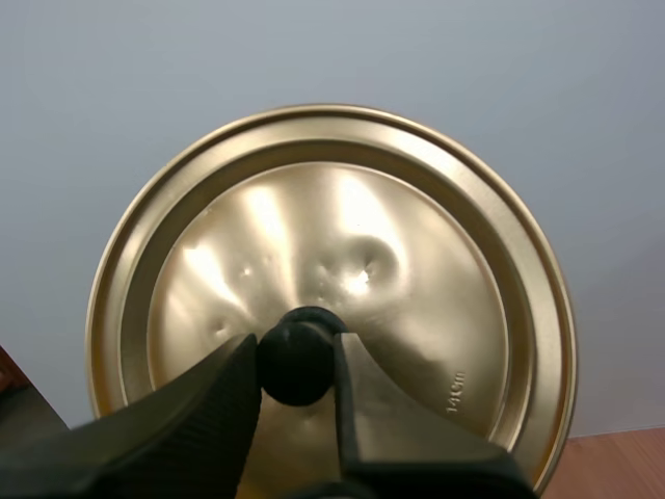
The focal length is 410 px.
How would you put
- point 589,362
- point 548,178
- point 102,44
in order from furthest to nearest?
point 589,362 > point 548,178 > point 102,44

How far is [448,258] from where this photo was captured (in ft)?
0.524

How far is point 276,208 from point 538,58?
11.23 inches

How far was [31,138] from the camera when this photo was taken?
34.8cm

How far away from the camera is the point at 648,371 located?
0.484 m

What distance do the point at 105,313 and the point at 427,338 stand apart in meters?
0.131

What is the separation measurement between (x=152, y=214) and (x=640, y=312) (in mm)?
505

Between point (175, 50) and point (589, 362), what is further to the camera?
point (589, 362)

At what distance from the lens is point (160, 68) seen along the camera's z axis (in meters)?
0.322

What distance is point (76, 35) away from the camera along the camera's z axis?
1.019ft

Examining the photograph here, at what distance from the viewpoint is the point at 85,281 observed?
16.47 inches

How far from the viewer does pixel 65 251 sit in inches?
15.81

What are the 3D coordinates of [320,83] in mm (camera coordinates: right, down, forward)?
(-16, -136, 332)

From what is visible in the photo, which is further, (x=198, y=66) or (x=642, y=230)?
(x=642, y=230)

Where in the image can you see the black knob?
[298, 363]

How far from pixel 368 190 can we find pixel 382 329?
56mm

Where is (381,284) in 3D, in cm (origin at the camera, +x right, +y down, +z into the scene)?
(1.7, 1.4, 16.1)

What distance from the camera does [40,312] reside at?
0.439m
